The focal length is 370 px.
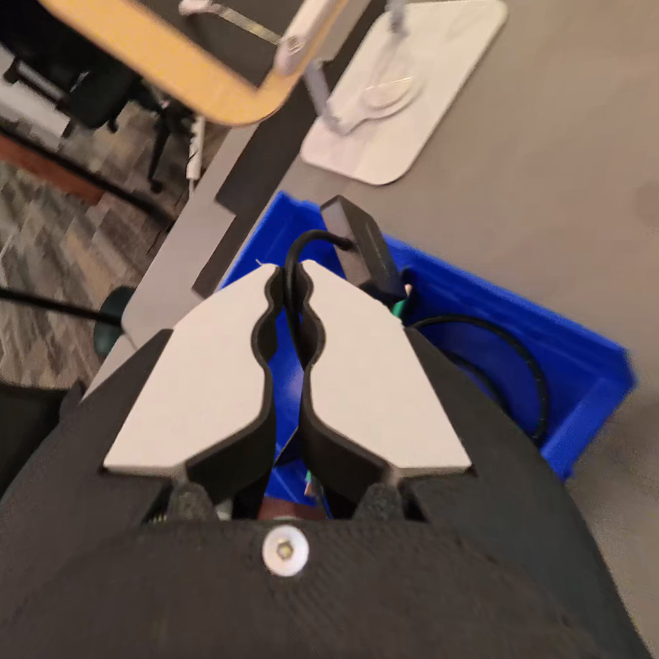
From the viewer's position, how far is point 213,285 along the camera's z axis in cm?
51.5

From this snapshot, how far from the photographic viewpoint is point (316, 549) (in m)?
0.052

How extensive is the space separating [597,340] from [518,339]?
72mm

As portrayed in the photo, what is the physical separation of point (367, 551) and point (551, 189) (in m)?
0.359

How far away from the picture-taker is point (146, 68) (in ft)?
0.872

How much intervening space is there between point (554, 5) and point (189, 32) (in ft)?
1.145

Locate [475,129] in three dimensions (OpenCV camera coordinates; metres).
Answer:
(0.142, -0.203, 0.369)

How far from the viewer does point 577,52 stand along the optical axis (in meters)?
0.336

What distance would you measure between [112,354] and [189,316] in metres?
0.637

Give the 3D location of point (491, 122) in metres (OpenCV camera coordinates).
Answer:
(0.154, -0.205, 0.362)

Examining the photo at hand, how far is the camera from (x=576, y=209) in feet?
1.031

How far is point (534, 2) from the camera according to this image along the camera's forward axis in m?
0.364

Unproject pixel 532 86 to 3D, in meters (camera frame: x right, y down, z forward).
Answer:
(0.186, -0.231, 0.349)

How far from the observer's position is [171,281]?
56.8 cm

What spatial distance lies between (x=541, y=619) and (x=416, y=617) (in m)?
0.015

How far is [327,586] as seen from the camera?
4.9 centimetres

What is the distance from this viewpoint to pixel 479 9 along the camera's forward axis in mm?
388
